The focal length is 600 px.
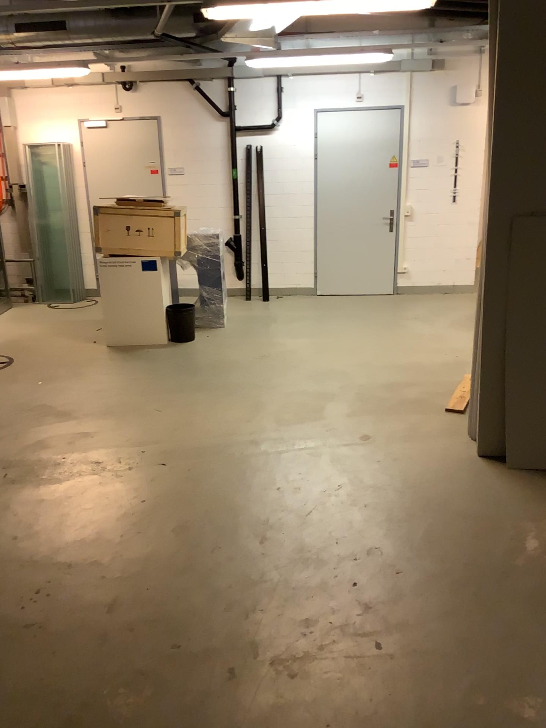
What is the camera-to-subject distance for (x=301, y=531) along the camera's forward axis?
112 inches

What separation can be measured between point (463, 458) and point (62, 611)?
2270 millimetres

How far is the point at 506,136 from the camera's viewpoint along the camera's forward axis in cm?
321

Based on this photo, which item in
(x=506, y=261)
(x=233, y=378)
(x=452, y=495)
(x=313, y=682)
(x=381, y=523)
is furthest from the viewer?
(x=233, y=378)

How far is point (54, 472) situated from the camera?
3469 millimetres

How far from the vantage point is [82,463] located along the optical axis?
357cm

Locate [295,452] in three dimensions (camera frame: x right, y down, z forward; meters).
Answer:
(0.14, 0.58, 3.66)

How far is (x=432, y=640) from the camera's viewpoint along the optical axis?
2.16 metres

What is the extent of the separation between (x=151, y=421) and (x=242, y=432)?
67 cm

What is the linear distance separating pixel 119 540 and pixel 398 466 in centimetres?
157

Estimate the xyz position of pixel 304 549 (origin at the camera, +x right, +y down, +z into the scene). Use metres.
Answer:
(0.15, 0.87, 2.71)

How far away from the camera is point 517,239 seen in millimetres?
3312

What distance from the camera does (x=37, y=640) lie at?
7.33 feet

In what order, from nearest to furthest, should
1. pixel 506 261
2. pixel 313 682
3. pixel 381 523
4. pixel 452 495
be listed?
pixel 313 682
pixel 381 523
pixel 452 495
pixel 506 261

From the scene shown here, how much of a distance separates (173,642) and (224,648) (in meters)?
0.19

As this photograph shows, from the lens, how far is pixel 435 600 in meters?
2.36

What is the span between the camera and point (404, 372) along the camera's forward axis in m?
4.93

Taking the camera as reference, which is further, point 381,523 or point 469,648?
point 381,523

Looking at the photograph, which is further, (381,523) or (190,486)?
(190,486)

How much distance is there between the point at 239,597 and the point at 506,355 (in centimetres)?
200

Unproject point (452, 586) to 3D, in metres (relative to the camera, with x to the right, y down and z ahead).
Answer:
(0.73, 0.92, 2.43)

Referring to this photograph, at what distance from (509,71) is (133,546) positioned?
3.04 m

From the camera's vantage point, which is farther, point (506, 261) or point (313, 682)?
point (506, 261)
